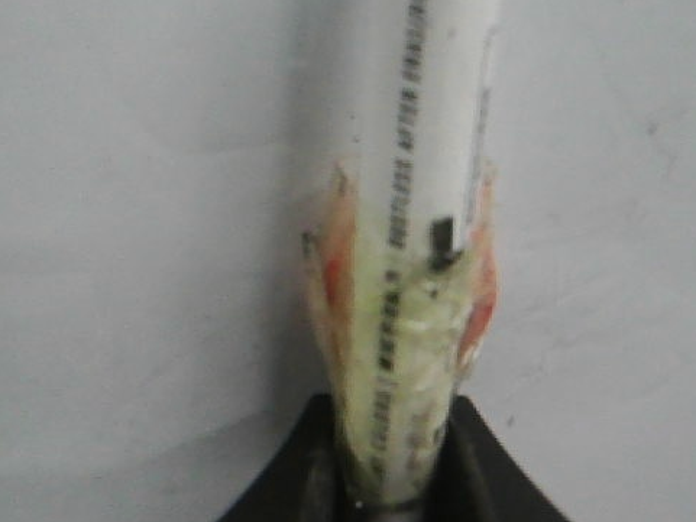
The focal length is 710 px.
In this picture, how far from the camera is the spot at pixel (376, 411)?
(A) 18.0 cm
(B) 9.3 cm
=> (B) 9.3 cm
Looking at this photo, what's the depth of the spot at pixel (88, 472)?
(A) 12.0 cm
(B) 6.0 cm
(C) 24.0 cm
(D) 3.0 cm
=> (A) 12.0 cm
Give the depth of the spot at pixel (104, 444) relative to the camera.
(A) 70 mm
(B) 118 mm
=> (B) 118 mm
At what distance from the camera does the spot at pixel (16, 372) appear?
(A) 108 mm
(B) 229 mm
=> (A) 108 mm
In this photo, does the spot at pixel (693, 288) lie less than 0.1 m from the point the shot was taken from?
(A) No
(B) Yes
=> (A) No
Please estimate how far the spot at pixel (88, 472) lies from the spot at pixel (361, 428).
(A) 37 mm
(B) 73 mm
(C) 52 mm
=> (C) 52 mm
